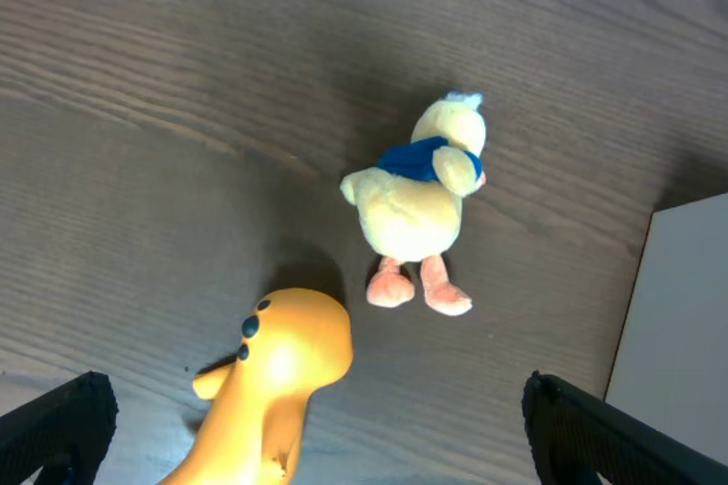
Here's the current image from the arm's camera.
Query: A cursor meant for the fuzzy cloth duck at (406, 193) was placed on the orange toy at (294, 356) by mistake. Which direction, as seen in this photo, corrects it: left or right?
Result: Right.
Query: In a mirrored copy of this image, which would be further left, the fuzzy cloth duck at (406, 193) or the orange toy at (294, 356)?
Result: The fuzzy cloth duck.
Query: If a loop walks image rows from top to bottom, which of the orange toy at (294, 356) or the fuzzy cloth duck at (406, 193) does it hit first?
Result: The fuzzy cloth duck.
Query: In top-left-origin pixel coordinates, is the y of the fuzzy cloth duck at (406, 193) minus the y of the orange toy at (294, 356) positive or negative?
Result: Negative.
